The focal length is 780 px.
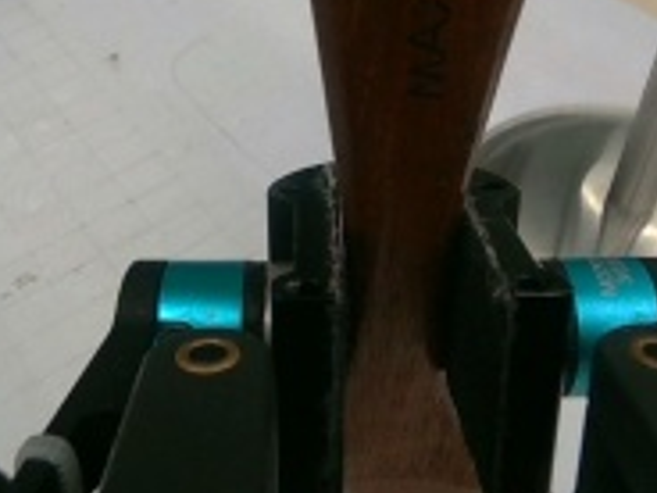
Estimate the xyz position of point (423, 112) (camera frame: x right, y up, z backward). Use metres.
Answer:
(0.009, 0.013, -0.075)

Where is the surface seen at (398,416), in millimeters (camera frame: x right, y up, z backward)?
(9, -22, -103)

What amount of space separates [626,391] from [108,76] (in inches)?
14.70

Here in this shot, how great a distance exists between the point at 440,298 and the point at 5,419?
22.8cm

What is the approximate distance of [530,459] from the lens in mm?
82

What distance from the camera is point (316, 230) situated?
0.087m

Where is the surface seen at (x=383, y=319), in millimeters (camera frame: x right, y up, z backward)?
(7, -9, -94)

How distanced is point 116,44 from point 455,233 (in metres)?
0.366

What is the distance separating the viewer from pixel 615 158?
34.1 centimetres

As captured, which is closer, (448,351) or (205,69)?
(448,351)

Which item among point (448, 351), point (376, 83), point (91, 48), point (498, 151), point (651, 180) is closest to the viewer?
point (376, 83)

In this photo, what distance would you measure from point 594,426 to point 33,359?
259 millimetres

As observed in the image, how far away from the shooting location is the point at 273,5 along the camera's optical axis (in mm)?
433

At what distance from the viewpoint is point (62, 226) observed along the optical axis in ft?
1.088

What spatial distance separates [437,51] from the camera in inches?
2.71

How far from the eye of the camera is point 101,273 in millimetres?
314

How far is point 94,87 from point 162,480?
1.206 feet

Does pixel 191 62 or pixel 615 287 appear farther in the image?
pixel 191 62

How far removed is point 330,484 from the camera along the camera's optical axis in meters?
0.081

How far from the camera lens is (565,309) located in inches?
3.02

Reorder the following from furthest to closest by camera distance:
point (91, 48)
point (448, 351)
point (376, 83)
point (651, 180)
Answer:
point (91, 48) → point (651, 180) → point (448, 351) → point (376, 83)

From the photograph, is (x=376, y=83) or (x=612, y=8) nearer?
(x=376, y=83)

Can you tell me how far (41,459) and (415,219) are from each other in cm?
4.5
